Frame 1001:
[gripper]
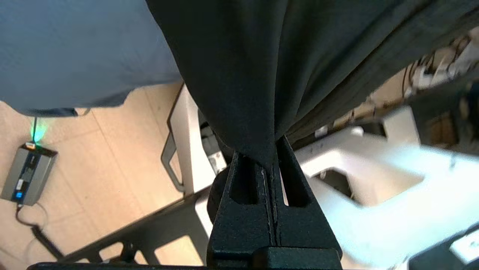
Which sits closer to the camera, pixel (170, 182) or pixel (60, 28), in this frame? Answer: pixel (60, 28)
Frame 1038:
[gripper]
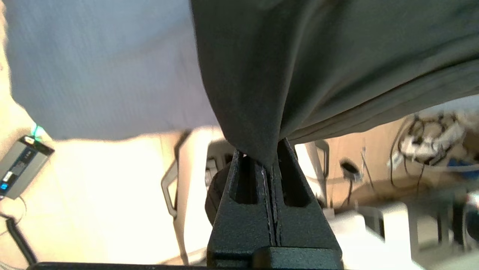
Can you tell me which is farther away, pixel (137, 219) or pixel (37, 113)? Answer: pixel (137, 219)
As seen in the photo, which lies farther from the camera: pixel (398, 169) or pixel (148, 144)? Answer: pixel (398, 169)
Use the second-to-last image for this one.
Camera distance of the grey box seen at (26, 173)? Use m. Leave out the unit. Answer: 0.819
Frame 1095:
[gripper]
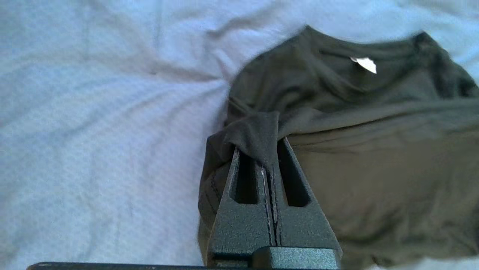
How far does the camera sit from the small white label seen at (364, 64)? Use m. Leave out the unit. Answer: 0.319
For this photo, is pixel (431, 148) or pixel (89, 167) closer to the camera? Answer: pixel (89, 167)
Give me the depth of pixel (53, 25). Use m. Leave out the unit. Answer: 0.242
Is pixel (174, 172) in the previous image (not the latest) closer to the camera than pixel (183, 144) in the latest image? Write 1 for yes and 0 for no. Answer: 0
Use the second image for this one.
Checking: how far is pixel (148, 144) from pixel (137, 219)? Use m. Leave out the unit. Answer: 0.355
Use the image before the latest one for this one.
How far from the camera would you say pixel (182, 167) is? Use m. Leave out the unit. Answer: 0.718
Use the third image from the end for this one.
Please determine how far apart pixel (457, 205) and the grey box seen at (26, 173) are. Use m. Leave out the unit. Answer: 1.089
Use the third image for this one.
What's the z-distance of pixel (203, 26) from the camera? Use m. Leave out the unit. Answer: 0.278
